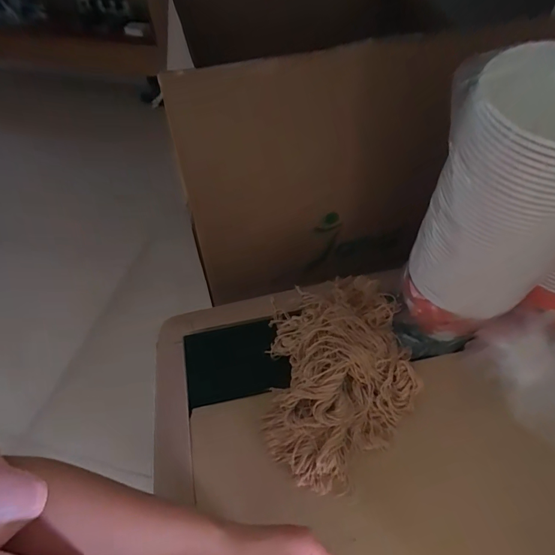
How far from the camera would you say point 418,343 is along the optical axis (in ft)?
2.305

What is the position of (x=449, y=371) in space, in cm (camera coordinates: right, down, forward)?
(28.4, 15.4, 67.5)

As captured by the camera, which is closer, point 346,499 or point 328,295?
point 346,499

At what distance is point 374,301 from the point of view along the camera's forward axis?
27.10 inches

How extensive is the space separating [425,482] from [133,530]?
57.3cm

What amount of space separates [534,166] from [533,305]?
1.166 feet

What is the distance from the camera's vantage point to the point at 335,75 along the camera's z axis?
57.4 centimetres

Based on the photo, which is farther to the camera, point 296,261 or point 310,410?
point 296,261

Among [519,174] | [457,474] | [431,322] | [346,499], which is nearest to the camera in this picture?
[519,174]

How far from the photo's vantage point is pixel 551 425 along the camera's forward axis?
0.616 meters

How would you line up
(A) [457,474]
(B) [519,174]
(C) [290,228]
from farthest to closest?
(C) [290,228]
(A) [457,474]
(B) [519,174]

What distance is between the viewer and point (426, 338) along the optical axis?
68.9 cm

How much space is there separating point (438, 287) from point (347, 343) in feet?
0.484

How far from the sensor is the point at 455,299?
559 millimetres

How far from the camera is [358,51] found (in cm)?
56.3

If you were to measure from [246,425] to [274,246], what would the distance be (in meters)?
0.379

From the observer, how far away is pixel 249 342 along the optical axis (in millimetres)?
740

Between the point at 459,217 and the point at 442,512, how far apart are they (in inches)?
21.84

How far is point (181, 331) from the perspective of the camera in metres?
0.732

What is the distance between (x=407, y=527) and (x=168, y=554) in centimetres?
56.4

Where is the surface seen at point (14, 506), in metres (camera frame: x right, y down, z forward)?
(-0.190, 0.166, 0.297)

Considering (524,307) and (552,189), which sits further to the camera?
(524,307)

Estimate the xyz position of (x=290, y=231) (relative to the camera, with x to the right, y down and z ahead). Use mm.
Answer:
(28, -96, 849)
